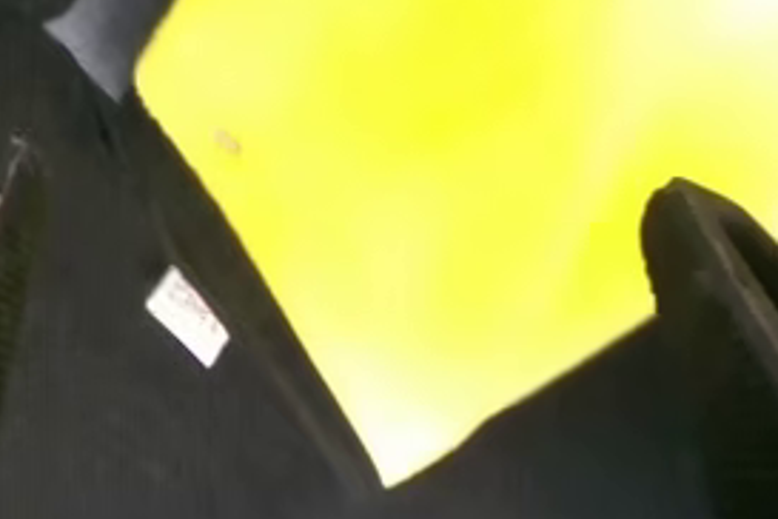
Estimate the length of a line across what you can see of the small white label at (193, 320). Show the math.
Real size ≈ 2.4 cm
Edges: (158, 285), (222, 349)
Size in pixels = √((222 − 158)² + (349 − 285)²) = 91 px
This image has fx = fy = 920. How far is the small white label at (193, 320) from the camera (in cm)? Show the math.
Distance = focal length × real size / size in pixels = 920 × 2.4 / 91 = 24.3 cm
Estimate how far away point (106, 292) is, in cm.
23.6
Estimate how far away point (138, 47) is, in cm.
21.2
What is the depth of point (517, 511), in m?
0.253
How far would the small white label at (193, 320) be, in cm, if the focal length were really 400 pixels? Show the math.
Distance = focal length × real size / size in pixels = 400 × 2.4 / 91 = 10.5 cm
